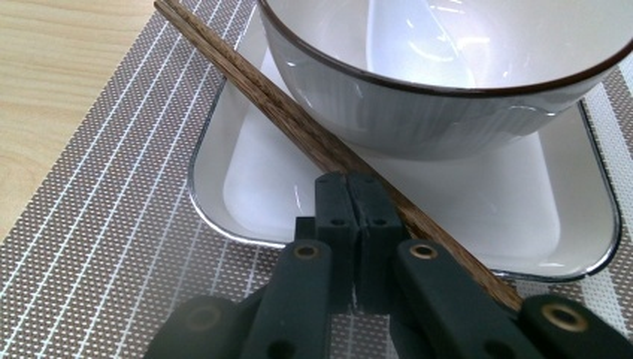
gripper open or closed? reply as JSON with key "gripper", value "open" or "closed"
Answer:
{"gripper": "closed"}
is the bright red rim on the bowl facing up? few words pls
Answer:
Rim faces up, but it's dark brown, not red.
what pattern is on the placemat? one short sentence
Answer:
It has a woven grey texture with lighter stripes running across it.
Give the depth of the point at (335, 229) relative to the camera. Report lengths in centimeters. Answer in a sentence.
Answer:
It's roughly 7.5 cm from the lens.
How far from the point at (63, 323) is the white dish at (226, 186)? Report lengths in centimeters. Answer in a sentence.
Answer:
I get 7.3 cm.
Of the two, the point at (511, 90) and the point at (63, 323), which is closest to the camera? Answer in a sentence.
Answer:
Pretty sure it's the point at (511, 90).
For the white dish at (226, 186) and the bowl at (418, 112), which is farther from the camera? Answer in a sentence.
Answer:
The white dish is farther.
